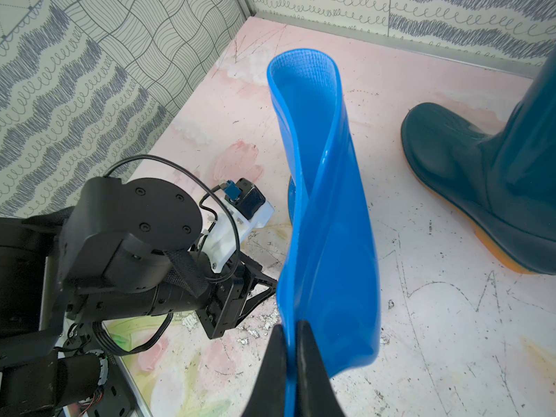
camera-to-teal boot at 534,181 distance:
17.9cm
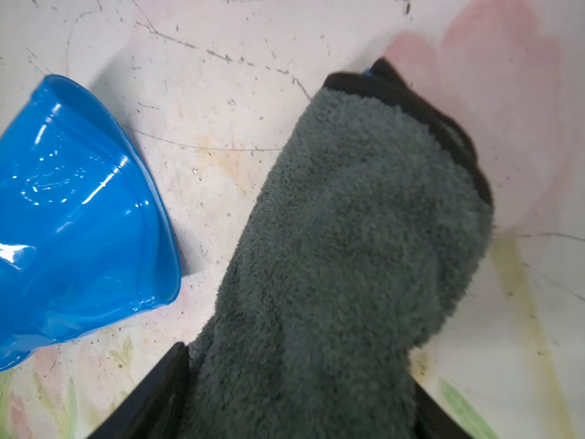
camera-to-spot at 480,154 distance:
12.1cm
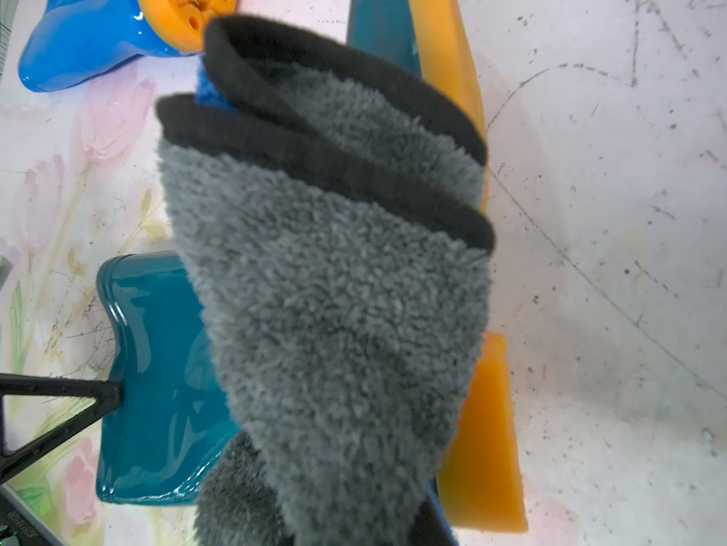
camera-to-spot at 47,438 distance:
19.1cm
